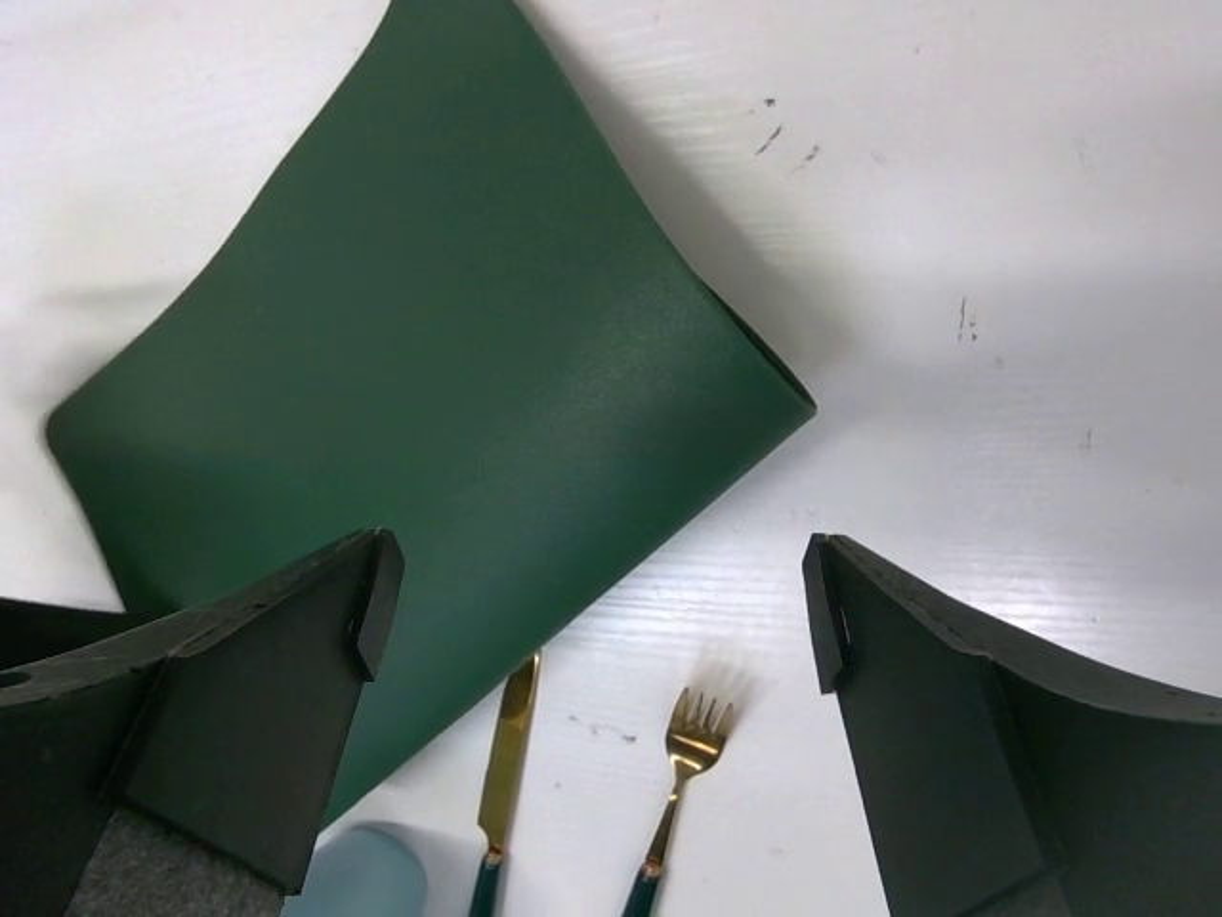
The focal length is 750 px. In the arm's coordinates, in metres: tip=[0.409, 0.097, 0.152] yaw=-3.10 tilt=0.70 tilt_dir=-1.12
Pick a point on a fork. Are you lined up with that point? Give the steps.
Fork: at (697, 730)
Spot straight below the gripper: (714, 442)
Offset right in the picture ≈ -0.009 m
Offset up in the picture ≈ -0.129 m
Picture right, in the arm's axes = (cos(yaw), sin(yaw)) = (cos(-3.10), sin(-3.10)) = (-0.999, -0.042)
Picture up, in the arm's axes = (-sin(yaw), cos(yaw)) = (0.042, -0.999)
Move = offset right × picture right + offset up × picture up = -0.009 × (-0.999, -0.042) + (-0.129) × (0.042, -0.999) = (0.004, 0.129) m
New position = tip + move = (0.409, 0.097) + (0.004, 0.129) = (0.413, 0.226) m
Length of the move = √(0.004² + 0.129²) = 0.129 m
Lined up (within 0.02 m)? 0.129 ≥ 0.02, so no
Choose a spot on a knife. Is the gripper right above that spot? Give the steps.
Knife: at (503, 778)
Spot straight below the gripper: (714, 442)
Offset right in the picture ≈ -0.101 m
Offset up in the picture ≈ -0.175 m
Picture right, in the arm's axes = (cos(yaw), sin(yaw)) = (cos(-3.10), sin(-3.10)) = (-0.999, -0.042)
Picture up, in the arm's axes = (-sin(yaw), cos(yaw)) = (0.042, -0.999)
Move = offset right × picture right + offset up × picture up = -0.101 × (-0.999, -0.042) + (-0.175) × (0.042, -0.999) = (0.094, 0.179) m
New position = tip + move = (0.409, 0.097) + (0.094, 0.179) = (0.503, 0.276) m
Length of the move = √(0.094² + 0.179²) = 0.202 m
Lined up (within 0.02 m)? 0.202 ≥ 0.02, so no
